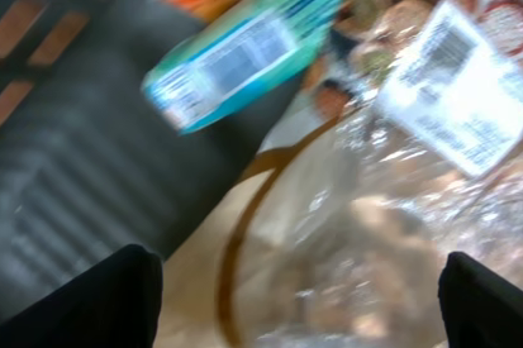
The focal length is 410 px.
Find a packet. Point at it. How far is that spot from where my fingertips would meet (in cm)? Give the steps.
Where the fingertips would meet: pixel (292, 271), depth ≈ 9.5 cm
Packet: pixel (257, 47), depth ≈ 13.0 cm
Forward = object depth − fingertip depth = 13.0 − 9.5 = 3.5 cm
Right of the fingertips ≈ -1.1 cm
Down from the fingertips ≈ -5.8 cm
Total distance = √(forward² + right² + down²) = √(3.5² + (-1.1)² + (-5.8)²) = 6.9 cm
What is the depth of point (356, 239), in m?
0.135
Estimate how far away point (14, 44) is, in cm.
14.2
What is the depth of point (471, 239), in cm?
13.7
